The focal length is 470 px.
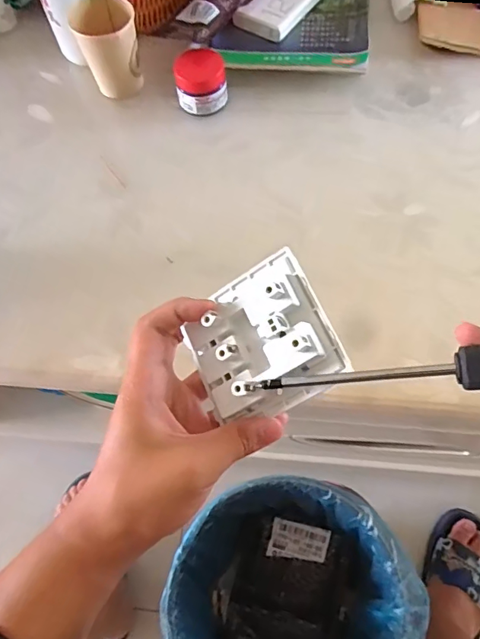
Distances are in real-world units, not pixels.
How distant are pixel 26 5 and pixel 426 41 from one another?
20.13 inches

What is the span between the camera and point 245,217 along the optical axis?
0.487m

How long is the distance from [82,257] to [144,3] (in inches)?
13.24

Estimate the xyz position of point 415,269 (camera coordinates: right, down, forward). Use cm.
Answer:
(16.8, -4.8, 45.1)

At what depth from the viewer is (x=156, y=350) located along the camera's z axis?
26.3cm

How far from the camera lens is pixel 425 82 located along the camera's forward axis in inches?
22.04

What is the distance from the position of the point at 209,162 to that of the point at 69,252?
0.175 m

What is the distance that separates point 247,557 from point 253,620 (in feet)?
0.248

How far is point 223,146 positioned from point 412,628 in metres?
0.543

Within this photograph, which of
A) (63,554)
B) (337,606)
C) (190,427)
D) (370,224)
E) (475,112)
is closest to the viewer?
(63,554)

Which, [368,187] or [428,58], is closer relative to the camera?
[368,187]

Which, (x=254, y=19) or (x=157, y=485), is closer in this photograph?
(x=157, y=485)

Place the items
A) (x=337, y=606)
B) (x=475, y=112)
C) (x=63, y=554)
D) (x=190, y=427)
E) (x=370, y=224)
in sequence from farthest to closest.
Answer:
(x=337, y=606) > (x=475, y=112) > (x=370, y=224) > (x=190, y=427) > (x=63, y=554)

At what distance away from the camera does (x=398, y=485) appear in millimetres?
800

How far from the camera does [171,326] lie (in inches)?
10.62

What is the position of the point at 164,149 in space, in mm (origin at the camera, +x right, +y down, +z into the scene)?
(-84, -189, 538)

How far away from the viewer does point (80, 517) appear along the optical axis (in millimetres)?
233

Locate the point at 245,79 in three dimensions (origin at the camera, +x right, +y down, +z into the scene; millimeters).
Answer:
(7, -287, 576)

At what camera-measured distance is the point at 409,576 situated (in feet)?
1.573

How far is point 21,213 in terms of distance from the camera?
50.0 centimetres

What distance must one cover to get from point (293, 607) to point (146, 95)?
666 millimetres

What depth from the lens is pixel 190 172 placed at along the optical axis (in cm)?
51.1

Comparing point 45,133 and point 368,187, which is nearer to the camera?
point 368,187
